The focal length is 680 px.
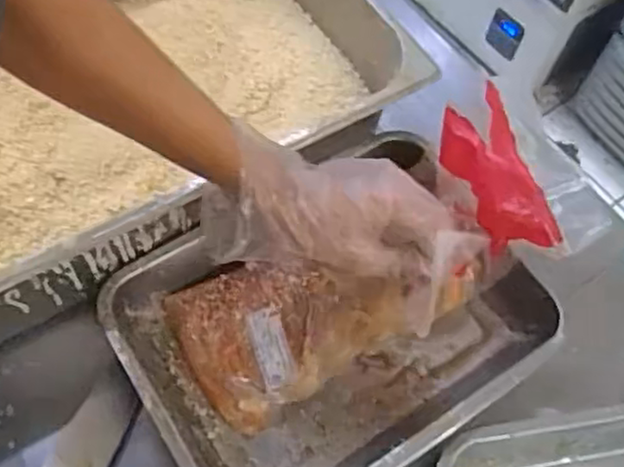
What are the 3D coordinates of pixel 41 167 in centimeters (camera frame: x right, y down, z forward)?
(-27.4, -6.7, 68.0)

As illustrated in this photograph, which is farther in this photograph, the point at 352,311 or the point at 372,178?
the point at 352,311

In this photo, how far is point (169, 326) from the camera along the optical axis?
624mm

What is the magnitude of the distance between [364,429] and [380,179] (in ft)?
0.834

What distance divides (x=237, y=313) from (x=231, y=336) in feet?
0.072

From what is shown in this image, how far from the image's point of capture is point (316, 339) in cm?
56.5

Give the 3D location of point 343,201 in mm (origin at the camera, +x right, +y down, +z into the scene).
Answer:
(22, -22, 465)

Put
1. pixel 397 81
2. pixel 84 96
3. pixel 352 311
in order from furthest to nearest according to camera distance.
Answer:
pixel 397 81 → pixel 352 311 → pixel 84 96

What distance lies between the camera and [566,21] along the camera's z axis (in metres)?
1.788

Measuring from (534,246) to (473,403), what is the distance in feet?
0.481

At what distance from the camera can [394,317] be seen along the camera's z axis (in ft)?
1.783

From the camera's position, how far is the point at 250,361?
590 mm

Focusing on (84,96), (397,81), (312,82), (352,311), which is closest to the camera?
(84,96)

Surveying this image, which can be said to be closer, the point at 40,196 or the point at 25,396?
the point at 25,396

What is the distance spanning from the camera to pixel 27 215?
2.205 feet

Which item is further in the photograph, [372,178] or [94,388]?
[94,388]

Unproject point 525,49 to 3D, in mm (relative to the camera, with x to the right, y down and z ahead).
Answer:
(596, -515, 1905)

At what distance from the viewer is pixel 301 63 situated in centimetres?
72.3

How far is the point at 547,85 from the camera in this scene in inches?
76.91

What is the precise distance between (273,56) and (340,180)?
0.309 metres

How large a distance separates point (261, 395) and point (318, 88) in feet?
1.049

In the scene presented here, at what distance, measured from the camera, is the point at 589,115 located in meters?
1.909

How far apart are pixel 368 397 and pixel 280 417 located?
0.087 metres
